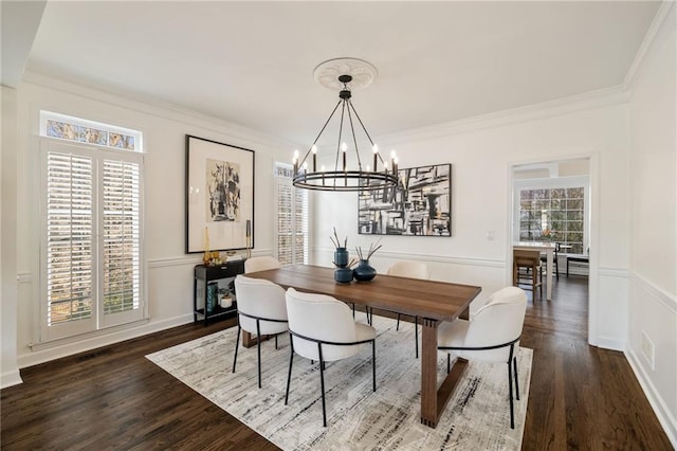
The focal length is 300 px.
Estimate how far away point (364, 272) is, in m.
2.87
